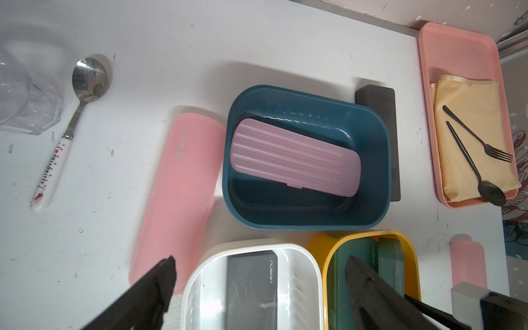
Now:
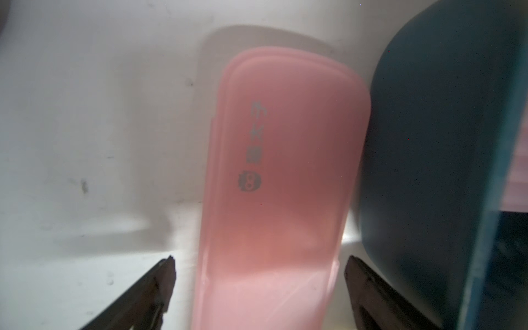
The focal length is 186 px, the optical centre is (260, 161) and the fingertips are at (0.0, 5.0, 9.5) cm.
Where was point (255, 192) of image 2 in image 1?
[180, 158]
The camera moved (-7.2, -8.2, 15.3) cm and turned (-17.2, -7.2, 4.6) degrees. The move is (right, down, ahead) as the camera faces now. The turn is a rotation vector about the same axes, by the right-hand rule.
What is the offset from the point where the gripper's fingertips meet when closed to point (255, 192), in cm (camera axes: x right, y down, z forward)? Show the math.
Same point in image 1: (180, 158)
Lens distortion: small
With the camera's turn undone = (180, 158) rotated by (17.2, 7.2, -4.6) degrees = (201, 107)
Parallax in y = 107 - 192 = -85 px
Pixels from centre = 107 - 161 = -54 px
Depth = (focal length × move down - pixels from centre × move ahead) / parallax = (186 × (-8.2) - (-54) × 15.3) / (-85) = (-1525.2 - (-826.2)) / (-85) = -699 / (-85) = 8.2 cm
Right of the camera = (x - centre x) × depth / focal length = (255 - 260) × 8.2 / 186 = -0.2 cm
Down from the camera = (y - centre y) × depth / focal length = (192 - 161) × 8.2 / 186 = 1.4 cm
Offset = (right, down, depth) - fingertips = (-0.2, 1.4, 8.2) - (0.0, 5.0, 9.5) = (-0.2, -3.6, -1.3) cm
Is that point where the fingertips would close? no
